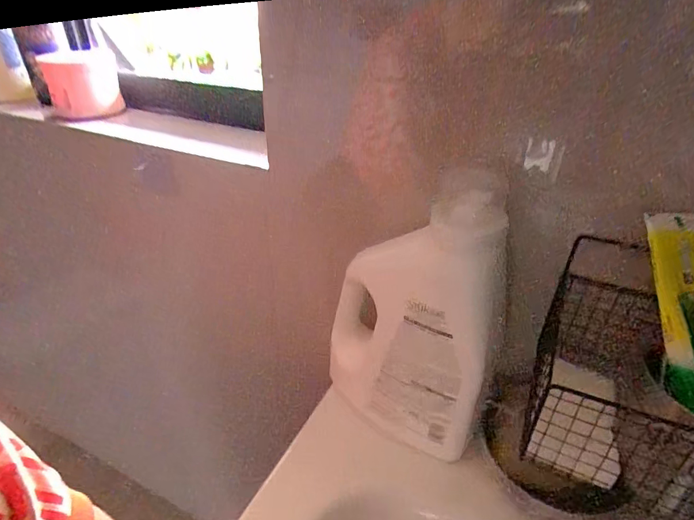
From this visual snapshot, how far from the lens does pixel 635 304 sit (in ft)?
1.249

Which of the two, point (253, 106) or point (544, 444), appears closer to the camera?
point (544, 444)

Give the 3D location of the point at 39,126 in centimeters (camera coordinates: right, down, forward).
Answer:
(-48.2, -20.9, 66.9)

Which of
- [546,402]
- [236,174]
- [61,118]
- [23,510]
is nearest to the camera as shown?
[23,510]

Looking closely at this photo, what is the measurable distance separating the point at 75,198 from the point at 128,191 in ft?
0.338

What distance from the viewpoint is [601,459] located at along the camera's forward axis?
29.8cm

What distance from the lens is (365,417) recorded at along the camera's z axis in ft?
1.603

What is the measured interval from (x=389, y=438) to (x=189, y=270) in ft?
1.446

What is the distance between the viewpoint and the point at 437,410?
416 millimetres

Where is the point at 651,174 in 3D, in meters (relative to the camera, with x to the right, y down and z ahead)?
(0.239, -0.067, 0.335)

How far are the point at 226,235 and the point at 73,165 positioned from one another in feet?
0.869

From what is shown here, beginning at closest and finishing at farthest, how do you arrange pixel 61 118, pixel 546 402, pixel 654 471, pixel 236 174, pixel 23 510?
pixel 23 510, pixel 546 402, pixel 654 471, pixel 236 174, pixel 61 118

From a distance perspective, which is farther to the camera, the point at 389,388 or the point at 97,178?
the point at 97,178

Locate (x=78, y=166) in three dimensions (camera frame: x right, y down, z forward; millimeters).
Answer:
(-419, -146, 666)

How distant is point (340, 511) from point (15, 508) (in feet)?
0.958

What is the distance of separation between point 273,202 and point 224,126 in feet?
0.618

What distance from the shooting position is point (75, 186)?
68.0 centimetres

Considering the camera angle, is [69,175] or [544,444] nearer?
[544,444]

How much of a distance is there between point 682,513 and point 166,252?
28.01 inches

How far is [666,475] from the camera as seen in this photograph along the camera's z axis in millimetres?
356

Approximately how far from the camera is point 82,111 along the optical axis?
649mm

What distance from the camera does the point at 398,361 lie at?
1.423 ft

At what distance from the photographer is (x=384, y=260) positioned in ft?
1.393
